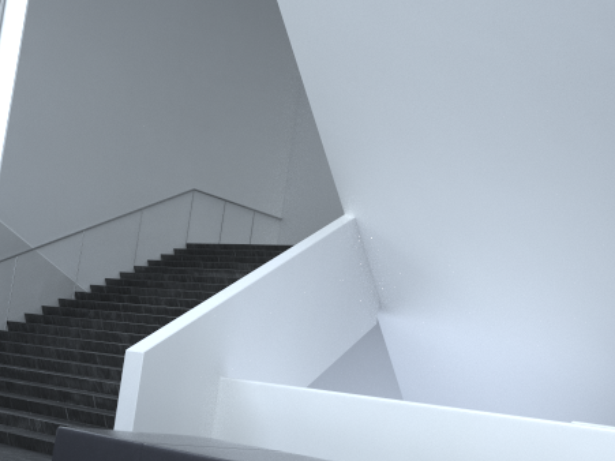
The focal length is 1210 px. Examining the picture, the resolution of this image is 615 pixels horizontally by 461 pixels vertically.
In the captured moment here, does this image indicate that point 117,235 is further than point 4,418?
Yes

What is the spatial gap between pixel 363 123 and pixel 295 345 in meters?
3.18

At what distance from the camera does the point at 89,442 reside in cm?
972

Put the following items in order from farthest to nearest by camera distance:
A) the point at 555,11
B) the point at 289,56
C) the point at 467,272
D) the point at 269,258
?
the point at 289,56, the point at 269,258, the point at 467,272, the point at 555,11

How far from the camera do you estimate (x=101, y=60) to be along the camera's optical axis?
22.2 metres

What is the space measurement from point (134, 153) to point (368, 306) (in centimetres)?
622

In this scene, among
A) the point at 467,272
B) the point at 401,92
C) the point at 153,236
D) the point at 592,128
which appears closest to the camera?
the point at 592,128

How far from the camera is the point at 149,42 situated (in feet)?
76.4

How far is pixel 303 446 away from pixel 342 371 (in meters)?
12.0

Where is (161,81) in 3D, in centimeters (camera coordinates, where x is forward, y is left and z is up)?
(2367, 278, 286)

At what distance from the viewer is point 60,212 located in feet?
70.5

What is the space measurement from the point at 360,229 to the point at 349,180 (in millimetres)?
1119

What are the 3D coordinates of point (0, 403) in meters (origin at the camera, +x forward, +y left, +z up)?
(16.10, 3.95, -2.24)

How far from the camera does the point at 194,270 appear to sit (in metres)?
21.9

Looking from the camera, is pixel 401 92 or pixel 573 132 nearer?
pixel 573 132

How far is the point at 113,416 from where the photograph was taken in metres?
14.2

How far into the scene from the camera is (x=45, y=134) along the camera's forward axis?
21.1 meters

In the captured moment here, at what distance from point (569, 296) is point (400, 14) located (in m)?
4.31

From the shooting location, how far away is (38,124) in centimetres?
2092

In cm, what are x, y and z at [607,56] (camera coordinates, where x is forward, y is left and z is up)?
(1183, -298, 173)

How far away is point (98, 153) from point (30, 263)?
2.52m

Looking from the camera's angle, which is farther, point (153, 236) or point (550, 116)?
point (153, 236)

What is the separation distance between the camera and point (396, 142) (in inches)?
630
